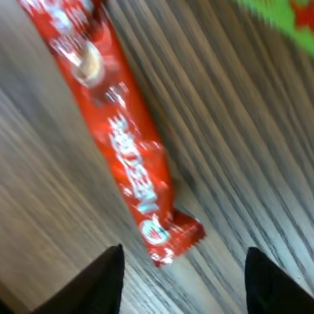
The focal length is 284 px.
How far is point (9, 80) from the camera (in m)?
0.130
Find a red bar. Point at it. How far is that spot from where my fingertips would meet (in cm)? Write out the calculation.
Where the fingertips would meet: at (183, 259), depth ≈ 9.5 cm
Red bar: at (126, 149), depth ≈ 12.8 cm
Ahead = object depth − fingertip depth = 12.8 − 9.5 = 3.3 cm
Right of the fingertips ≈ -2.6 cm
Down from the fingertips ≈ -3.8 cm
Distance = √(ahead² + right² + down²) = √(3.3² + (-2.6)² + (-3.8)²) = 5.7 cm
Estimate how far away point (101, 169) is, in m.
0.143
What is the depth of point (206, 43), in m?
0.127
